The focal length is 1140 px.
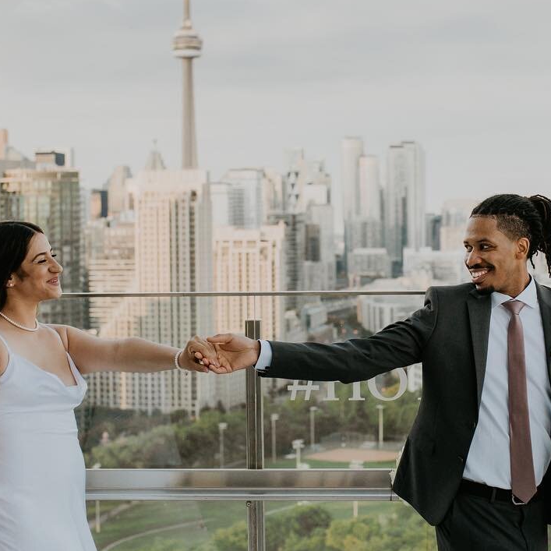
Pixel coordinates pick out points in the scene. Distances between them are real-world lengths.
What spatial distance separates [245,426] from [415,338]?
2.71 feet

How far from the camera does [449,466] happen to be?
285cm

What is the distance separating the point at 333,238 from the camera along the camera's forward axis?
52.9 m

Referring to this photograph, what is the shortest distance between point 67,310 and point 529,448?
1503mm

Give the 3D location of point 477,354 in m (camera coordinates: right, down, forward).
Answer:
(0.51, 0.20, 2.87)

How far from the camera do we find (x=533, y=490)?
282 centimetres

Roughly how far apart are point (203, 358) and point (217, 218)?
49.2 m

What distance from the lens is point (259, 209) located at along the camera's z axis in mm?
51753

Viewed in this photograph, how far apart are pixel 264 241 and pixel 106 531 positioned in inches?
1708

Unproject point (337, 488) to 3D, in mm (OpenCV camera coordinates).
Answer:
(192, 658, 3527)

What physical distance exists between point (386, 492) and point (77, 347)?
1.10 metres

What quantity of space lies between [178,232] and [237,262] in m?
4.38

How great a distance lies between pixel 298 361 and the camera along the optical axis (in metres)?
2.96

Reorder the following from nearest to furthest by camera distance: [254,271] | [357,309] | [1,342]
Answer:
[1,342] < [357,309] < [254,271]

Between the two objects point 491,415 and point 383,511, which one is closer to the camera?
point 491,415

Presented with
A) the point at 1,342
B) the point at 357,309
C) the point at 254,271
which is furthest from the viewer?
the point at 254,271

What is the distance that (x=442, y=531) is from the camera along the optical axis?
9.59 feet

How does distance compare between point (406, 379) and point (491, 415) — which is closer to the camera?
point (491, 415)

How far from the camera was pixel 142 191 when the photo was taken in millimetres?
51659

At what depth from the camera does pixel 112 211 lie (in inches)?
1981

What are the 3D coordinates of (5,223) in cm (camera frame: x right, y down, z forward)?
(-69, -13, 289)

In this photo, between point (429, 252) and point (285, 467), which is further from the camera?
point (429, 252)

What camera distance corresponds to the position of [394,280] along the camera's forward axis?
4264 centimetres
